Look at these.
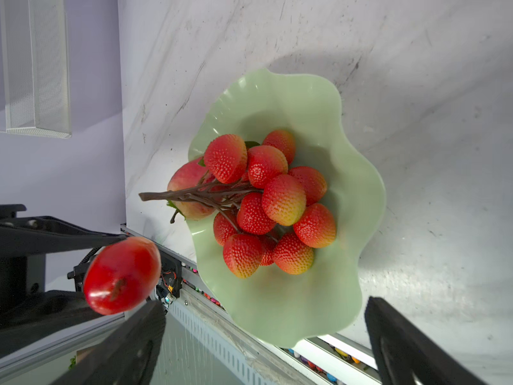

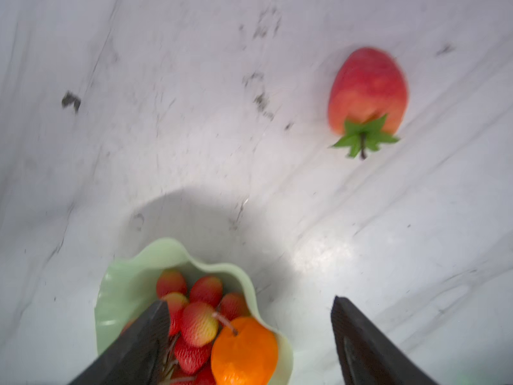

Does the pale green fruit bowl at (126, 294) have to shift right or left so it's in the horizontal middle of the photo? right
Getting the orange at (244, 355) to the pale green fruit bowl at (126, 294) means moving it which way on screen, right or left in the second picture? left
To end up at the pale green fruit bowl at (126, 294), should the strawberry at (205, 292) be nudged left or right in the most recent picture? left
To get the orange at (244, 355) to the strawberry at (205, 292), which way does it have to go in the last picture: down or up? up
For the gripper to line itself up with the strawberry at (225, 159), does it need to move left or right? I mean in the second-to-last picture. left
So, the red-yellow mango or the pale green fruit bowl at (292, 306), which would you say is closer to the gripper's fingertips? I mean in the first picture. the pale green fruit bowl
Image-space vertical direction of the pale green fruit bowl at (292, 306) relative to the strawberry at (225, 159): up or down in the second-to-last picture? down
